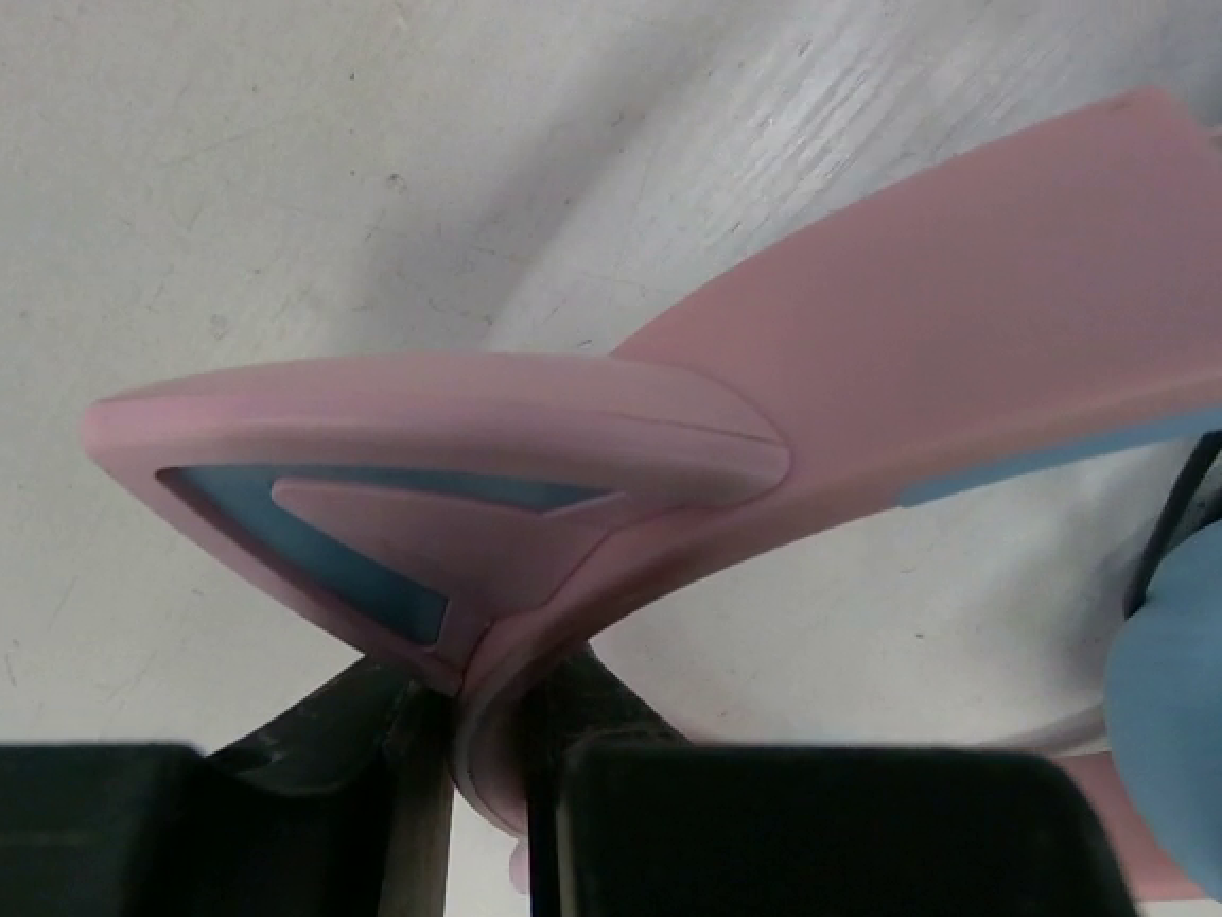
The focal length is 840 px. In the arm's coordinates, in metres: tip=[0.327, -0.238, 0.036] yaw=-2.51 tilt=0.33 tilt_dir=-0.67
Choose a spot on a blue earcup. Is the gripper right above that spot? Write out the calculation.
Blue earcup: at (1163, 695)
Going straight down, the gripper lands at: (497, 611)
Offset right in the image: about 0.114 m
Offset up in the image: about -0.008 m
Image right, in the arm's axes = (cos(yaw), sin(yaw)) = (cos(-2.51), sin(-2.51)) = (-0.807, -0.590)
Image up, in the arm's axes = (-sin(yaw), cos(yaw)) = (0.590, -0.807)
Move = offset right * image right + offset up * image up = 0.114 * (-0.807, -0.590) + (-0.008) * (0.590, -0.807) = (-0.097, -0.061) m
Target = tip + move = (0.327, -0.238) + (-0.097, -0.061) = (0.230, -0.299) m
Distance to move = sqrt((-0.097)^2 + (-0.061)^2) = 0.115 m
Lined up (within 0.02 m)? 0.115 >= 0.02, so no
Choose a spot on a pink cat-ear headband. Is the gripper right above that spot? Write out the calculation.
Pink cat-ear headband: at (1006, 317)
Going straight down, the gripper lands at: (497, 611)
Offset right in the image: about 0.044 m
Offset up in the image: about 0.076 m
Image right, in the arm's axes = (cos(yaw), sin(yaw)) = (cos(-2.51), sin(-2.51)) = (-0.807, -0.590)
Image up, in the arm's axes = (-sin(yaw), cos(yaw)) = (0.590, -0.807)
Move = offset right * image right + offset up * image up = 0.044 * (-0.807, -0.590) + 0.076 * (0.590, -0.807) = (0.009, -0.087) m
Target = tip + move = (0.327, -0.238) + (0.009, -0.087) = (0.336, -0.325) m
Distance to move = sqrt(0.009^2 + (-0.087)^2) = 0.087 m
Lined up (within 0.02 m)? 0.087 >= 0.02, so no
